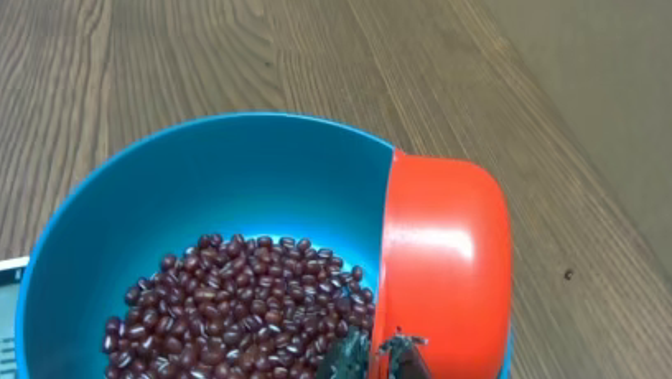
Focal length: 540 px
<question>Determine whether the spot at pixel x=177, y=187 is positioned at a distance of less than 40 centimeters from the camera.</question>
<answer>Yep.</answer>
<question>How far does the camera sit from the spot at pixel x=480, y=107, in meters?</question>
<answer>~0.460 meters.</answer>
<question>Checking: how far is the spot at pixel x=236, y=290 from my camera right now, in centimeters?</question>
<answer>~24.7 centimeters.</answer>
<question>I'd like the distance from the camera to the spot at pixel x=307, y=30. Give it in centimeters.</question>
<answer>~47.9 centimeters.</answer>
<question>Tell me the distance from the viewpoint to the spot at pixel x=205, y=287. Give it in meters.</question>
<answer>~0.243 meters.</answer>
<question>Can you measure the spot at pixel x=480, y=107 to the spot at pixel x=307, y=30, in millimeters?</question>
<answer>~169 millimeters.</answer>
